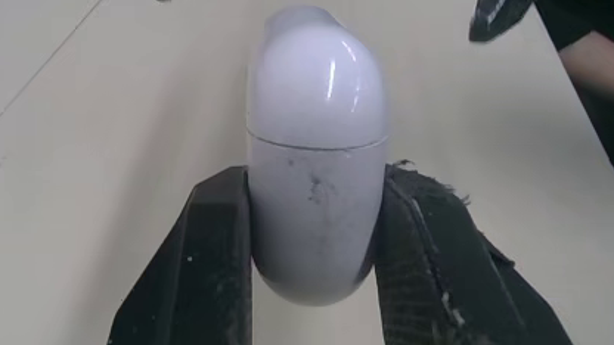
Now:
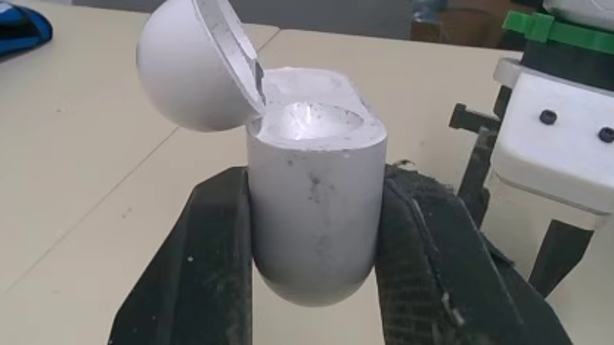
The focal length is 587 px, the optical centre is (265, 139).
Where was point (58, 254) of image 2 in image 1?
out of view
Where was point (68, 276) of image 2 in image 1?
out of view
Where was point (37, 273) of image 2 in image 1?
out of view
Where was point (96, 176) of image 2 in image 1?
out of view
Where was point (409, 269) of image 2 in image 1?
on the gripper
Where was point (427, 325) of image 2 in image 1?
on the gripper
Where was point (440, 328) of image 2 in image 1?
on the gripper
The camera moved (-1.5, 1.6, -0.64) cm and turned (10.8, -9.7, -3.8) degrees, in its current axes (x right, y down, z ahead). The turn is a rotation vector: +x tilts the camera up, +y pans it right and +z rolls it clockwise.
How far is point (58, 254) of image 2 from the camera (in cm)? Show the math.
In image 1: out of view, so can't triangulate
Depth by eye ≈ 33.3 cm
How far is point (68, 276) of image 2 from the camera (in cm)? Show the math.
In image 1: out of view, so can't triangulate
Depth by eye ≈ 31.6 cm
